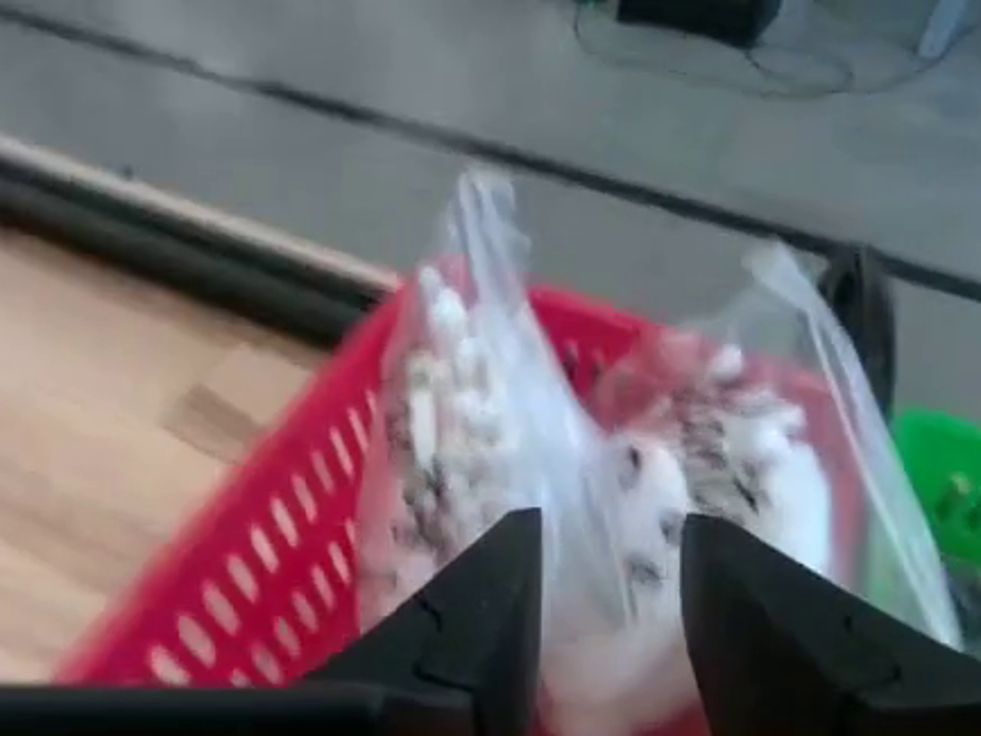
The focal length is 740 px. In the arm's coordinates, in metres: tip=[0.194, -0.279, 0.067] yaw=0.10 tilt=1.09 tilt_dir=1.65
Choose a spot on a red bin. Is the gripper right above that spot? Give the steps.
Red bin: at (248, 594)
Going straight down, the gripper lands at: (591, 634)
Error right in the image ≈ -0.066 m
Error up in the image ≈ 0.010 m
Image right, in the arm's axes = (cos(yaw), sin(yaw)) = (cos(0.10), sin(0.10)) = (0.995, 0.100)
Image up, in the arm's axes = (-sin(yaw), cos(yaw)) = (-0.100, 0.995)
Move = error right × image right + error up × image up = -0.066 × (0.995, 0.100) + 0.010 × (-0.100, 0.995) = (-0.067, 0.003) m
New position = tip + move = (0.194, -0.279) + (-0.067, 0.003) = (0.127, -0.276) m
Length of the move = √((-0.067)² + 0.003²) = 0.067 m
Lined up (within 0.02 m)? 0.067 ≥ 0.02, so no
